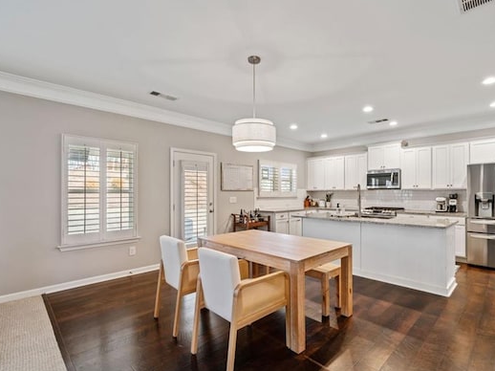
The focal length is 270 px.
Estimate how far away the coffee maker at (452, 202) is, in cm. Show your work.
Edge pixels: (453, 193), (451, 212)
True size ~ 37.2 cm
Size in pixels = sqrt((453 - 451)**2 + (212 - 193)**2) = 19 px
Distance from the camera = focal length * true size / size in pixels = 270 * 37.2 / 19 = 528.6 cm
